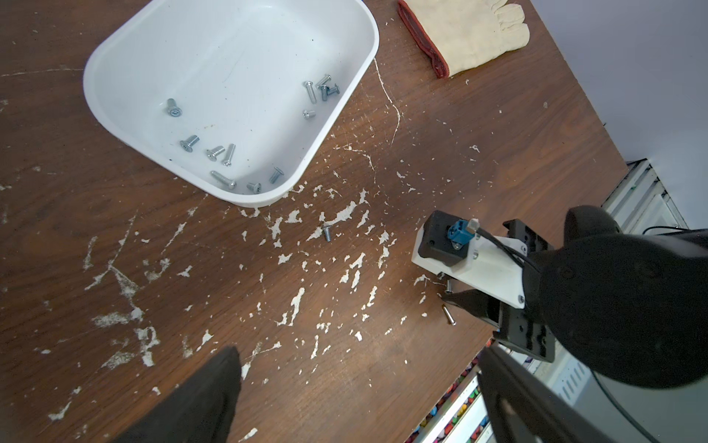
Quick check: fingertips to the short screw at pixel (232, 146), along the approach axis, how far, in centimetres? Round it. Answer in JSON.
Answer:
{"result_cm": 19}
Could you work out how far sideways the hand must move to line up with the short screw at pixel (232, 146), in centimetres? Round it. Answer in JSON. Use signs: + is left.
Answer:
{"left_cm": 12}
